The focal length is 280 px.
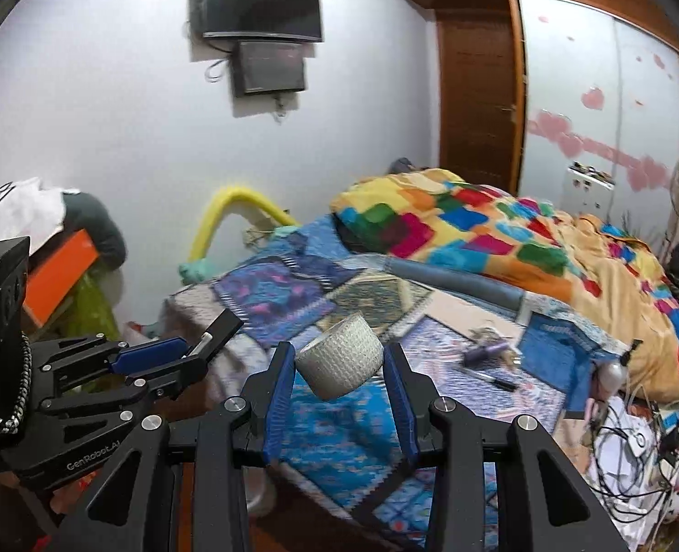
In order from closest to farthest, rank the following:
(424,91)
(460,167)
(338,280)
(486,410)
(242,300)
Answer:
(486,410), (242,300), (338,280), (424,91), (460,167)

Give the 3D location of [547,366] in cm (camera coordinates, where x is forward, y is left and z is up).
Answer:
(38.9, -37.7, -16.0)

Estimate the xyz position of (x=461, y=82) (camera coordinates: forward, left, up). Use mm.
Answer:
(2102, -1206, 1900)

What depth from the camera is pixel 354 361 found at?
0.349 feet

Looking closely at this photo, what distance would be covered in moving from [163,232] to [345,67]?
1.47 metres

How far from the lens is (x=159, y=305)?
3.651ft

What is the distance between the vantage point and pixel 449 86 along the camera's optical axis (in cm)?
220.6

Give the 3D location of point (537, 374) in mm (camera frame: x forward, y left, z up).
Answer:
(381, -347, -168)

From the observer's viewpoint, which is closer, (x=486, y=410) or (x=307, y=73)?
(x=486, y=410)

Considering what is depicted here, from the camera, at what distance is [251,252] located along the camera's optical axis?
4.762ft

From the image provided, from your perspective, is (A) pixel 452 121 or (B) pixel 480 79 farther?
(A) pixel 452 121

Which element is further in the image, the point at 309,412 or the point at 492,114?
the point at 492,114

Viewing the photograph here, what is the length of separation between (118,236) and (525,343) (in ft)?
3.98

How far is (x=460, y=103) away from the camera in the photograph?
7.365 feet

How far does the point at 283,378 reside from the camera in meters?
0.10

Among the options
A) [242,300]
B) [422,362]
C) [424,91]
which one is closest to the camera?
[422,362]

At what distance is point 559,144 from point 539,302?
175.4 cm

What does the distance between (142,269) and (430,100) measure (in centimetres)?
290.4

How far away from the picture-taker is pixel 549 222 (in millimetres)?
885

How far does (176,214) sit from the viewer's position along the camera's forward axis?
1.06 meters

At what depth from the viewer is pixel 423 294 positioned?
0.59m

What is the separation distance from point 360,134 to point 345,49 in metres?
0.64

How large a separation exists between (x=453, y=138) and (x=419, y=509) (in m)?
3.01
